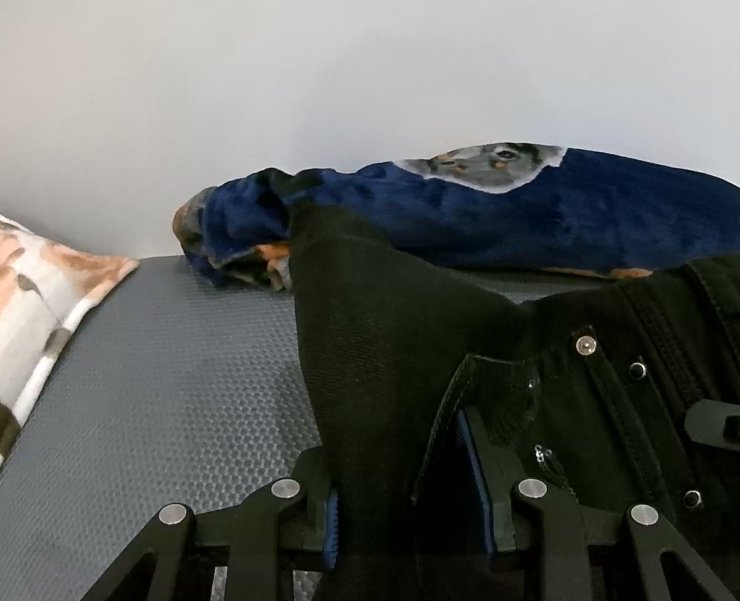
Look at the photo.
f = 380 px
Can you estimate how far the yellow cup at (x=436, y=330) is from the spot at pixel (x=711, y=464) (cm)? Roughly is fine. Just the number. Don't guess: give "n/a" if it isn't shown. n/a
What's the distance from my viewpoint to the silver button at (x=589, y=345) (cm)? Roughly is fine. Just the number. Don't guess: give "n/a" if it isn't shown. 15
From this vantage point, how far off is the spot at pixel (x=464, y=205) (cm)? Roughly is fine. Just the number. 28
Is it the case that the spot at pixel (x=233, y=275) is closer to the camera than the spot at pixel (x=314, y=131)? yes
Where in the image can you see a dark blue blanket? Don't guess: give "n/a" if it isn't shown. (x=560, y=214)
Where in the image do you see the white wall, and how far from the camera (in cm)? Don't guess: give "n/a" if it isn't shown. (x=405, y=23), 29 cm
the depth at the grey mattress at (x=158, y=393) (cm)? Roughly is fine. Just the number. Don't guess: give "n/a" if it isn't shown. 23
